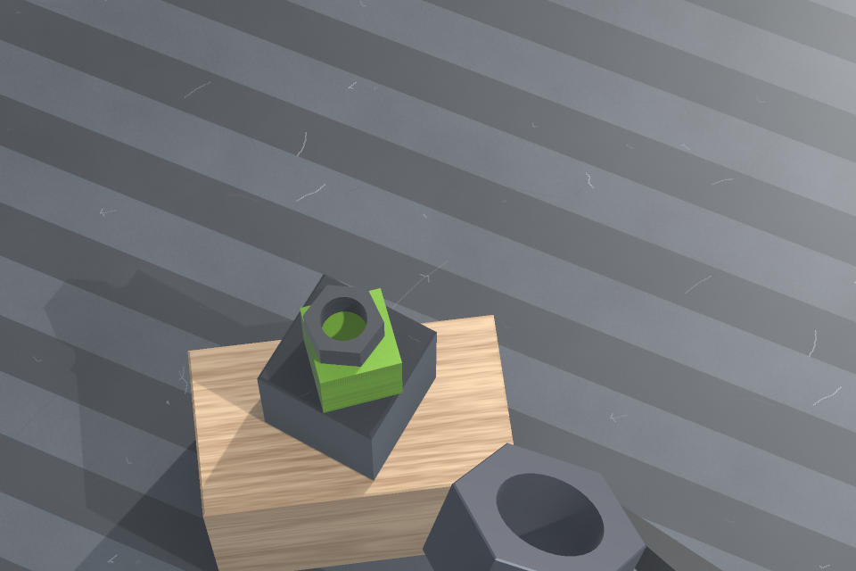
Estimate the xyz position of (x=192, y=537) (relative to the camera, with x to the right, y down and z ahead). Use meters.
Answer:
(-0.077, 0.082, 0.719)

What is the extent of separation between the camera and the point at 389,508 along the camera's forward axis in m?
0.668

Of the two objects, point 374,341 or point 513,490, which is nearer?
point 513,490

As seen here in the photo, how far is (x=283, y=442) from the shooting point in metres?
0.660

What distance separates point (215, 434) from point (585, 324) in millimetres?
151

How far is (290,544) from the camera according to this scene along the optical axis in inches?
27.07

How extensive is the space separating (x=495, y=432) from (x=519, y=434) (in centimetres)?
7.3

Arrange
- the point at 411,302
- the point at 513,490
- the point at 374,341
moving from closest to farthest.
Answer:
1. the point at 513,490
2. the point at 374,341
3. the point at 411,302

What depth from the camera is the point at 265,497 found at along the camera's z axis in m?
0.653

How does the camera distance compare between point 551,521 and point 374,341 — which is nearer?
point 551,521

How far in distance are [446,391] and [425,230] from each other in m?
0.110

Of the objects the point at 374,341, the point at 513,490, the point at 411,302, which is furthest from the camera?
the point at 411,302

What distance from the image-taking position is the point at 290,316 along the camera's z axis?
75.0 cm

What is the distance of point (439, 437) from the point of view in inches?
26.01

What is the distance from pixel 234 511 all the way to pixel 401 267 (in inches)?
5.42

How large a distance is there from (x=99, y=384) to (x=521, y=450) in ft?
1.178

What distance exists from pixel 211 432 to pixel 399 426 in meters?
0.057

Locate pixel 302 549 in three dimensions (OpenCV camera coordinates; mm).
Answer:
(-39, 83, 693)

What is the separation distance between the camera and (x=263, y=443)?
0.660m

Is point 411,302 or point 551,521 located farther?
point 411,302

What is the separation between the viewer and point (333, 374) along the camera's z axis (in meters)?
0.603

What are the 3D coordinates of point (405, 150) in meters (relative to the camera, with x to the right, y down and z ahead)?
(-0.008, -0.048, 0.776)

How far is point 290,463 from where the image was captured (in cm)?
65.7
